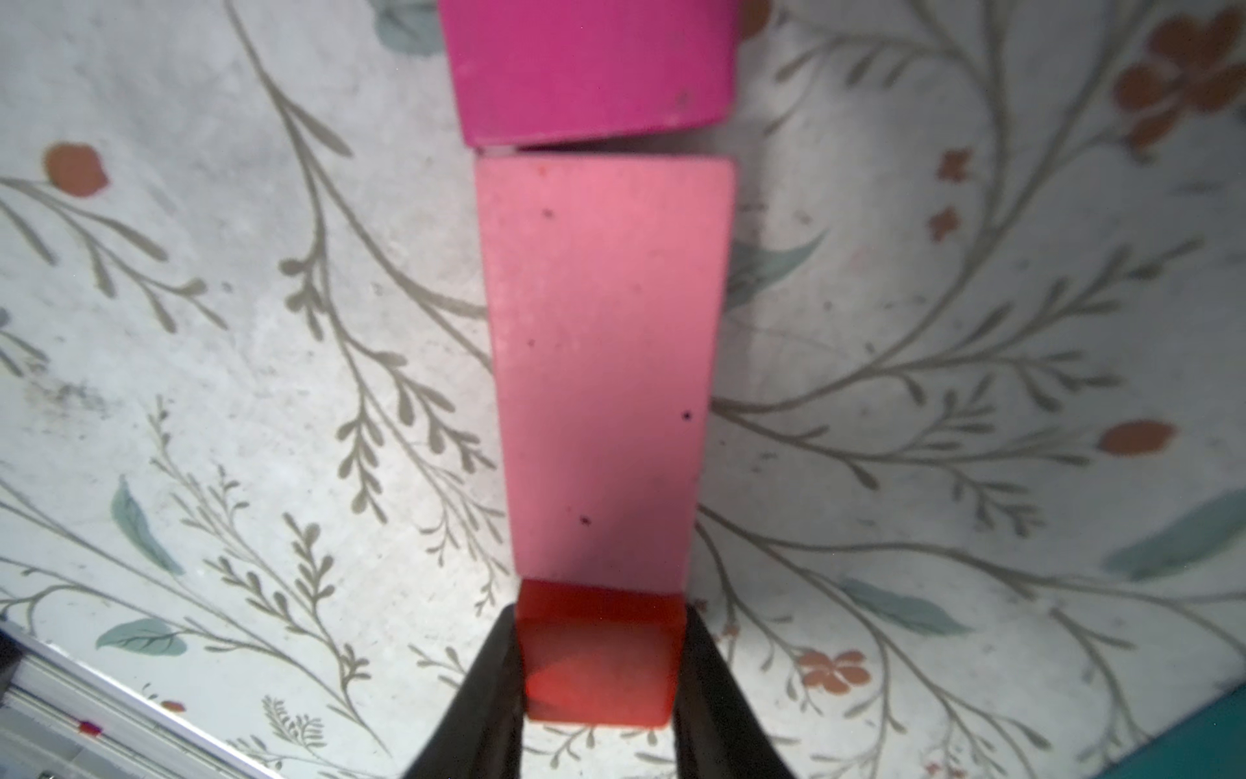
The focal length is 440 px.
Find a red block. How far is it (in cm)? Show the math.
Location: (598, 667)
Edge pixels: (520, 649), (678, 666)
Apparent span = √((678 - 520)² + (666 - 649)²) = 159 px
Physical span ≈ 2.9 cm
Depth = focal length × physical span / apparent span = 440 × 2.9 / 159 = 8.0 cm
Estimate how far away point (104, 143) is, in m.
0.066
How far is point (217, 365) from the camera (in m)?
0.081
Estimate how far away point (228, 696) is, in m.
0.131
